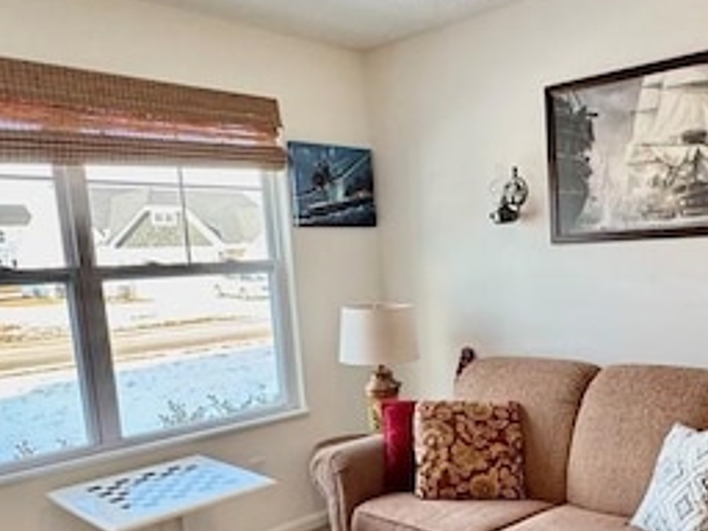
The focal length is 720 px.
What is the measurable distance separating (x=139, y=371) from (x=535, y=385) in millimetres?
1711

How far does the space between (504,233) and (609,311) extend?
666 mm

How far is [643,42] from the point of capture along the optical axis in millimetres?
2798

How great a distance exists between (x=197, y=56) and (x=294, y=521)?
2204 millimetres

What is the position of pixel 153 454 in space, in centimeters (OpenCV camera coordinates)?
(-82, 84, 327)

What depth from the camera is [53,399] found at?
10.3ft

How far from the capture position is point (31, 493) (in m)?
2.97

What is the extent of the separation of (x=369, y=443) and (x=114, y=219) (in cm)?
143

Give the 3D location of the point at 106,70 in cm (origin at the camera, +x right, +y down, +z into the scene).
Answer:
(-91, -73, 326)

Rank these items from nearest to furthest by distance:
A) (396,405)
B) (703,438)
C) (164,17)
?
(703,438), (396,405), (164,17)

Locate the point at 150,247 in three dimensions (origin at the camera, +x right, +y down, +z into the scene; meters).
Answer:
(-0.82, -0.04, 3.43)

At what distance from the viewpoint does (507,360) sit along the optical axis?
298cm

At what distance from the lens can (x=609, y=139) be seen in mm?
2904

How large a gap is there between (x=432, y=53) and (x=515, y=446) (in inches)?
79.0

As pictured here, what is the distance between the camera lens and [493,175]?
3.41 m

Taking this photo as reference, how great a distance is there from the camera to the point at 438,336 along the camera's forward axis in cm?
376

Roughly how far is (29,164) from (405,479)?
1839mm

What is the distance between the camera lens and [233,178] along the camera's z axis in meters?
3.66

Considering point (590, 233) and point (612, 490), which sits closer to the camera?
point (612, 490)

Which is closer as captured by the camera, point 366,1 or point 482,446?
point 482,446

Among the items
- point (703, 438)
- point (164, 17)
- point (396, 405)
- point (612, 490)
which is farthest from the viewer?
point (164, 17)

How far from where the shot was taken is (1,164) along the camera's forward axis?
3041 mm

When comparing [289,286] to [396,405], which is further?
[289,286]
